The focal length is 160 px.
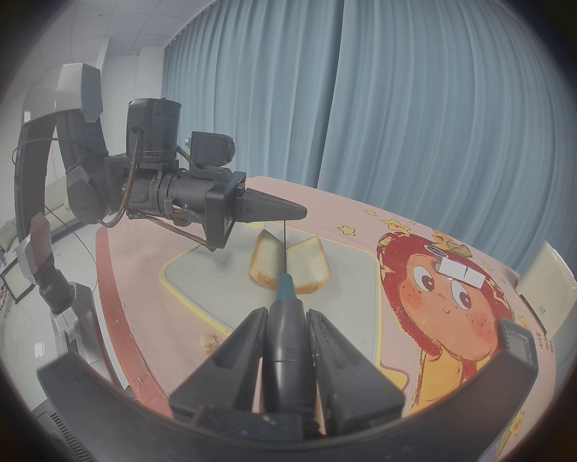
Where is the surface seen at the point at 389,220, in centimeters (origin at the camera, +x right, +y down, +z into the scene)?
(26.8, -2.9, 37.3)

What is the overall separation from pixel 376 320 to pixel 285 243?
0.500 ft

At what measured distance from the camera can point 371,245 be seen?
0.262 m

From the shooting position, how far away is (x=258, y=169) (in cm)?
128.1

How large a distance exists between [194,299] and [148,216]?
0.336ft

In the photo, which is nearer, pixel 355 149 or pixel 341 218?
pixel 341 218

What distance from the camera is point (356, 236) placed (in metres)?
0.286

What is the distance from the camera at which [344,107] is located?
28.14 inches

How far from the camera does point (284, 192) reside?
1.481 ft

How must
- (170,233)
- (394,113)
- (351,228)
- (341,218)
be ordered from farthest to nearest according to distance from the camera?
(394,113) > (341,218) > (351,228) > (170,233)

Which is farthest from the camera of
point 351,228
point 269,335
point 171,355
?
point 351,228

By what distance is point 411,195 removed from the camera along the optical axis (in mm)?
737

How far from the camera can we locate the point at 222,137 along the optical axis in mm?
117

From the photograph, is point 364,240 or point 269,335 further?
point 364,240

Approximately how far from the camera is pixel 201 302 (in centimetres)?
13.9

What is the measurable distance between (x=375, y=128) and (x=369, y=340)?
983mm

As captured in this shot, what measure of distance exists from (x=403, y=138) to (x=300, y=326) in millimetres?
978

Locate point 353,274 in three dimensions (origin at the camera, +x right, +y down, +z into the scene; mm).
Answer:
(85, 57, 194)

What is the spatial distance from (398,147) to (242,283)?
95.8 cm

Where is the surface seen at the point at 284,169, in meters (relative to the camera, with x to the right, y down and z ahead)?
(-0.029, -0.450, 1.089)

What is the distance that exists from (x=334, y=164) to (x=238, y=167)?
0.902 m

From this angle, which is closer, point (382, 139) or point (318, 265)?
point (318, 265)

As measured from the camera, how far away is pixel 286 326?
7.0 centimetres
